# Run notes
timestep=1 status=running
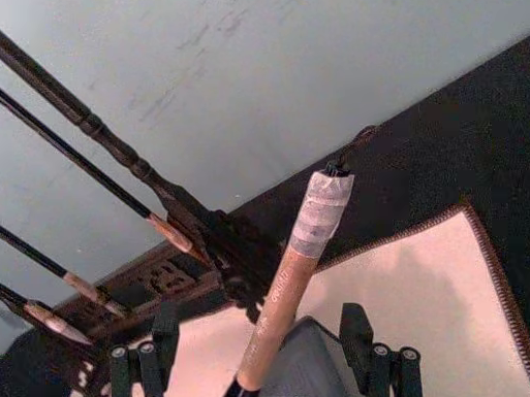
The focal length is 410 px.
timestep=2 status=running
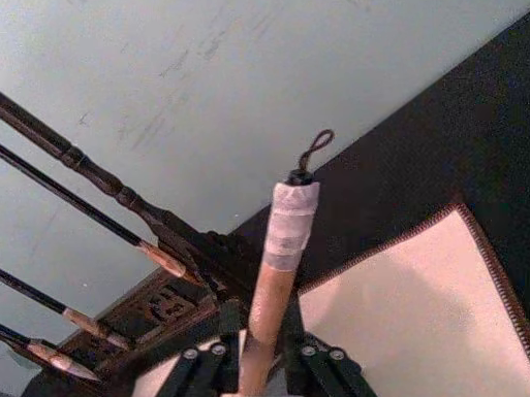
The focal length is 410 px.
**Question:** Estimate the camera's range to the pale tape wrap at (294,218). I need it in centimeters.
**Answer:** The camera is 14.0 cm from the pale tape wrap at (294,218).

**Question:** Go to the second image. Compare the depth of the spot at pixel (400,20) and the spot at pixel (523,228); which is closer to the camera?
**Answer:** Going with the spot at pixel (523,228).

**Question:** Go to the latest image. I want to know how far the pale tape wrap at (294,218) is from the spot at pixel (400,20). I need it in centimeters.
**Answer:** Just about 27.3 cm.

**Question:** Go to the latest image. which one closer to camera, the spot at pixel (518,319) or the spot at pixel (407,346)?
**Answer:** The spot at pixel (518,319) is closer.

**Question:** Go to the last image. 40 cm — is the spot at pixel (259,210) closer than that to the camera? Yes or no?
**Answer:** no

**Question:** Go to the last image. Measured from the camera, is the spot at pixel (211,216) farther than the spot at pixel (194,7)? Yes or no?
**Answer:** yes

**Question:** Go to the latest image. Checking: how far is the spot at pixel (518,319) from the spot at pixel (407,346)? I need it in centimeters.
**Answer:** The distance is about 5.9 cm.

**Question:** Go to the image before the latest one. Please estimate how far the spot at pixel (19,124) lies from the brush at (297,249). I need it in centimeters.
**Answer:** Roughly 45.0 cm in a straight line.

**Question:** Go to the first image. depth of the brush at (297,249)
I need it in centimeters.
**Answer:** It's about 15.4 cm away.

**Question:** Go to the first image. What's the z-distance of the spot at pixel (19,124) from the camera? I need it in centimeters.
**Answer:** It's 46.5 cm away.

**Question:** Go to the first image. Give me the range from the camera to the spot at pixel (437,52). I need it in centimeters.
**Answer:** Estimated at 35.8 cm.

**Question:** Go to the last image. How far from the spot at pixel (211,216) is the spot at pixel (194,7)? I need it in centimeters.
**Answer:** About 24.8 cm apart.

